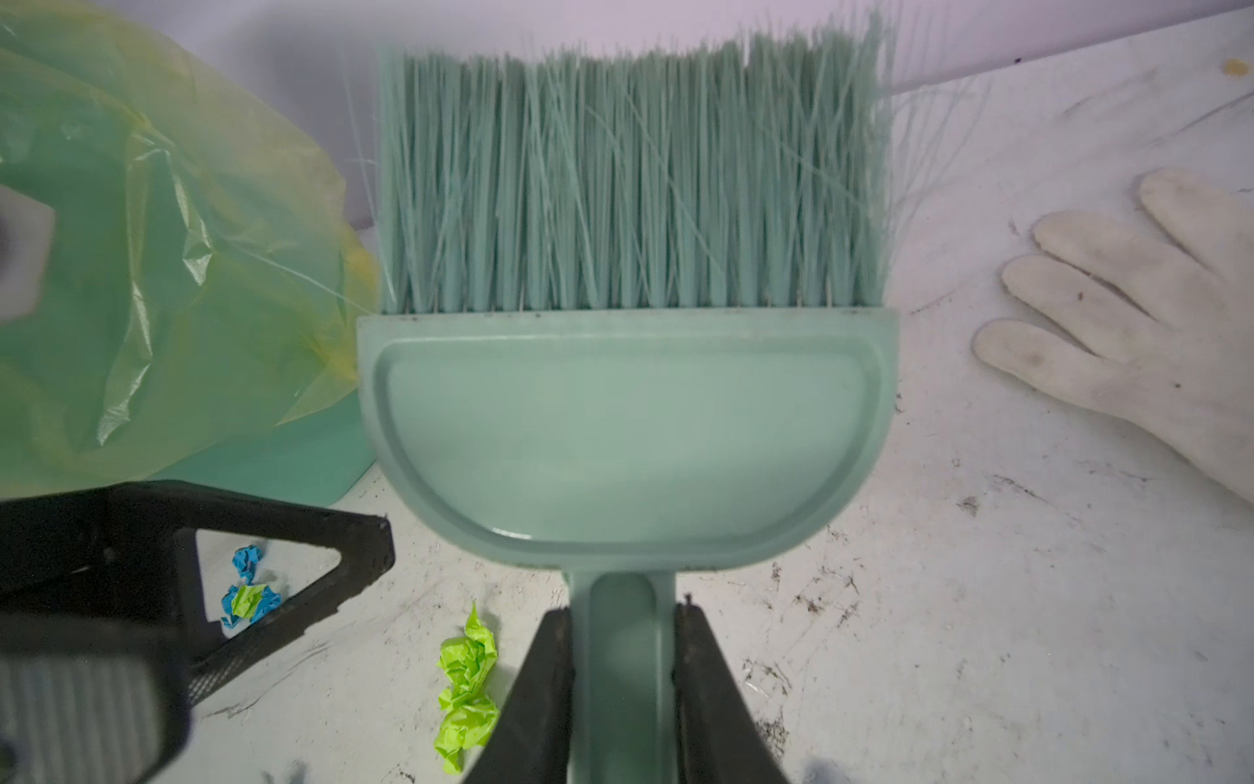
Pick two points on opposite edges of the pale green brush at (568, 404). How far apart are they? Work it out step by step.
Physical span ≈ 11.2 cm
Edge pixels: (363, 408), (894, 398)
Apparent span = sqrt((894 - 363)^2 + (408 - 398)^2) = 531 px
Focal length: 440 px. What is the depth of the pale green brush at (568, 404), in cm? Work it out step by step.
Distance from the camera = focal length * physical span / apparent span = 440 * 11.2 / 531 = 9.3 cm
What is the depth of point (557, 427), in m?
0.093
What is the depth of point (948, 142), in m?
0.287
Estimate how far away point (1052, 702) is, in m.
0.176
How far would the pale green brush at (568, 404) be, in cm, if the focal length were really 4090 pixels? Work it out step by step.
Distance from the camera = focal length * physical span / apparent span = 4090 * 11.2 / 531 = 86.3 cm
